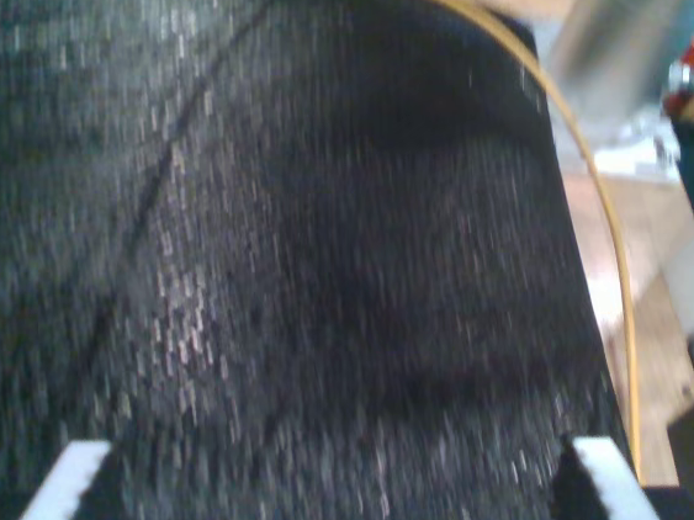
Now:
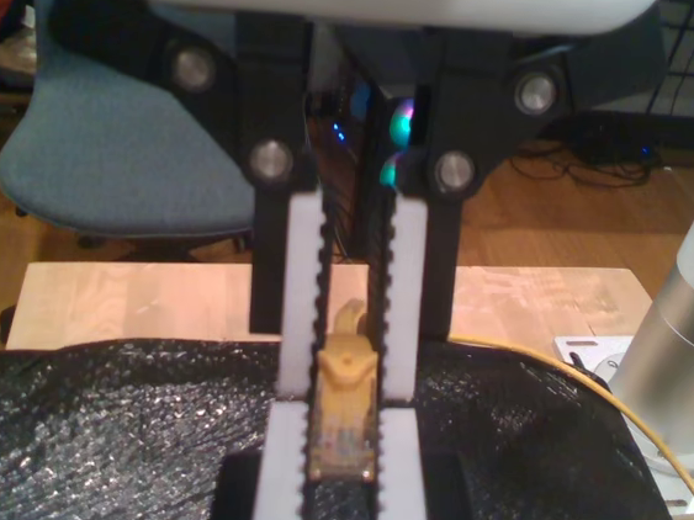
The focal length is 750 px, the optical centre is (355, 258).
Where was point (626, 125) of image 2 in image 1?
out of view
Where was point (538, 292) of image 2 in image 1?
out of view
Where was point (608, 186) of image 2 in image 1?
out of view
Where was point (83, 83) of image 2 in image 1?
out of view
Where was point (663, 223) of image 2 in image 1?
out of view
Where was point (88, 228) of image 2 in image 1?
out of view
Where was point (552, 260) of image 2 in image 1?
hidden
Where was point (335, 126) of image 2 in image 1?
out of view
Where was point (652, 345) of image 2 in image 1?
[586, 10]
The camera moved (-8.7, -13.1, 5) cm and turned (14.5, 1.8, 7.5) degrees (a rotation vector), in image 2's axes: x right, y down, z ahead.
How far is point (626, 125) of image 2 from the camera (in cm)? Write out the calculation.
Match in image 1: out of view, so can't triangulate
Estimated depth: about 270.0 cm
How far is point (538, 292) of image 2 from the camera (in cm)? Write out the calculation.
Match in image 1: out of view, so can't triangulate
Estimated depth: about 79.6 cm
